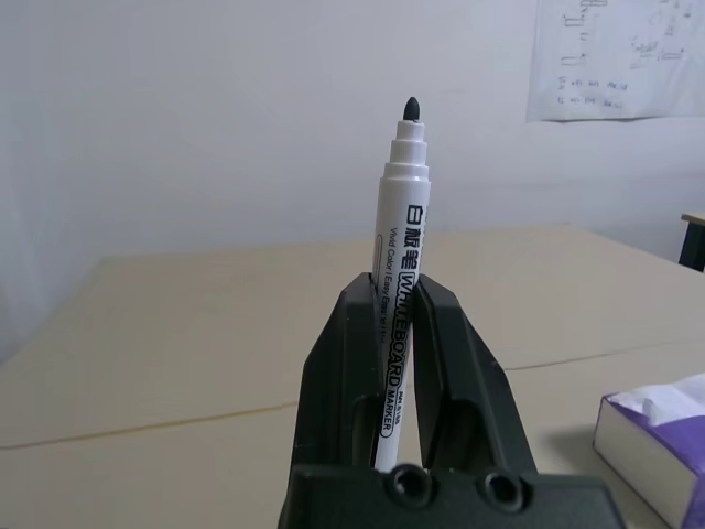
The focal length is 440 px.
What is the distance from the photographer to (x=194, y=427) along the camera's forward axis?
1.391ft

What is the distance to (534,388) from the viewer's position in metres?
0.465

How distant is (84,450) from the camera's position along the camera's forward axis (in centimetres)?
40.1

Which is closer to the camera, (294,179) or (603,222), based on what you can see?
(294,179)

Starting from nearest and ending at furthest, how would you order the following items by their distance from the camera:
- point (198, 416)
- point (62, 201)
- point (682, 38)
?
point (198, 416) < point (62, 201) < point (682, 38)

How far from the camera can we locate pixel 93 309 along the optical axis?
2.160 ft

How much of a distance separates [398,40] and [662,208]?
933 millimetres

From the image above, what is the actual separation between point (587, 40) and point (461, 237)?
2.010ft

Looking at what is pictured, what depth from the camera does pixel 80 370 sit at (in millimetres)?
515

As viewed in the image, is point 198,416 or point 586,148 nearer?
point 198,416

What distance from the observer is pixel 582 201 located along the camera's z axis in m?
1.205

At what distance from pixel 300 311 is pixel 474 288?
277 millimetres

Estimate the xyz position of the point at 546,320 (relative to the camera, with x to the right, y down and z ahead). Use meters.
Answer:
(0.267, 0.074, 0.596)

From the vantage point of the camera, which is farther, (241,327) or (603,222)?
(603,222)

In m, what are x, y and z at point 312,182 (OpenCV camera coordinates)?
(-0.094, -0.197, 1.024)

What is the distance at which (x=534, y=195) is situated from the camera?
1.165 meters

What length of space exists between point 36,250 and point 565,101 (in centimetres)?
129.8

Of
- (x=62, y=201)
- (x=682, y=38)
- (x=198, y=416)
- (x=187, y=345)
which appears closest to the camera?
(x=198, y=416)

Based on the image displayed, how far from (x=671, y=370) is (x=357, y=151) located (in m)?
0.748

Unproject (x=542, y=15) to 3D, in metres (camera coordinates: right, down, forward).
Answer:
(0.448, -0.590, 1.018)

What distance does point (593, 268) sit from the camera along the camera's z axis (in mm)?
766

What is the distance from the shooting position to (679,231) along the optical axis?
4.309ft

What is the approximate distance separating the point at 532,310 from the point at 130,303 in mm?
606
